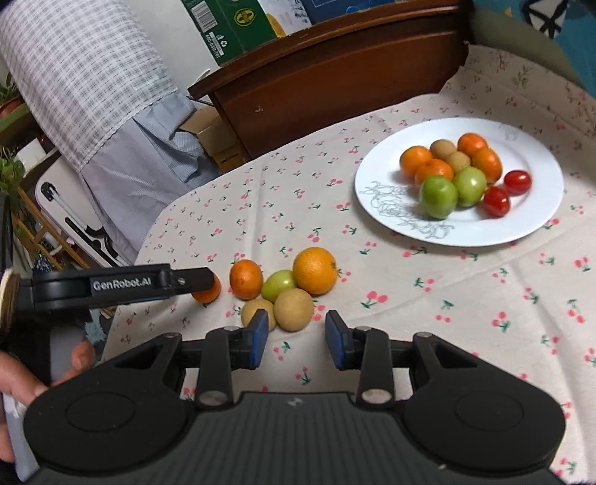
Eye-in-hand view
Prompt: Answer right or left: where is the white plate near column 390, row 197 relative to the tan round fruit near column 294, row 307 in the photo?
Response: right

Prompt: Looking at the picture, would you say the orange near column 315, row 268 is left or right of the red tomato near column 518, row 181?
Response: left

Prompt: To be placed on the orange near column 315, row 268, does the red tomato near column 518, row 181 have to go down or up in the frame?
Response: down

